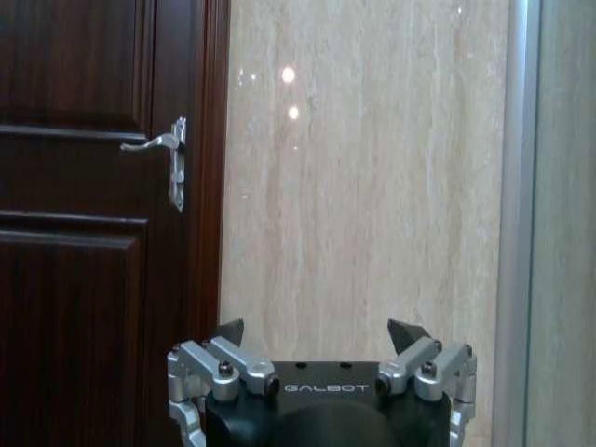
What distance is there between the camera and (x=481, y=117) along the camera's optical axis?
1.820ft

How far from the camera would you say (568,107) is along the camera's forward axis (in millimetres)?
548

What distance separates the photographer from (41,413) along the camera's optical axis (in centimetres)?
64.3

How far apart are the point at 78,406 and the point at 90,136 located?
17.25 inches

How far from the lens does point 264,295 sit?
546 mm

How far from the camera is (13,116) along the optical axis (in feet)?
2.097

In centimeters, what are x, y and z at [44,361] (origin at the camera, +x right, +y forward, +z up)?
(-55.7, 64.1, -21.9)

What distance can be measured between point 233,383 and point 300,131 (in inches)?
18.05

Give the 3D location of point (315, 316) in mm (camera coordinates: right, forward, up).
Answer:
(23, 547, -122)

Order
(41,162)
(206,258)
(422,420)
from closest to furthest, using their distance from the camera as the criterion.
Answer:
1. (422,420)
2. (206,258)
3. (41,162)

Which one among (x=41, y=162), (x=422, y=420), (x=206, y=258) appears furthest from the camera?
(x=41, y=162)

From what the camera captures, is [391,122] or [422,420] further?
[391,122]

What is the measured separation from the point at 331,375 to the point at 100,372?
2.313 feet

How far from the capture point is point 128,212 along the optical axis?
64.1cm

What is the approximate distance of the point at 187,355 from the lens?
0.468ft

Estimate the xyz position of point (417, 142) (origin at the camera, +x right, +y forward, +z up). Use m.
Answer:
(0.211, 0.552, 0.115)

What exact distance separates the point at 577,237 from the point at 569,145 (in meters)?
0.129

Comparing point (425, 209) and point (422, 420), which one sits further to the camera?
point (425, 209)

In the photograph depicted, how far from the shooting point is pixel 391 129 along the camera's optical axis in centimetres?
55.1

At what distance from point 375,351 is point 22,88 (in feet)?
2.740

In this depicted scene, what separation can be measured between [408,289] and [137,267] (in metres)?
0.556

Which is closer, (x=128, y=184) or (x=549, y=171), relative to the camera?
(x=549, y=171)

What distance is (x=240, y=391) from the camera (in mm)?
128
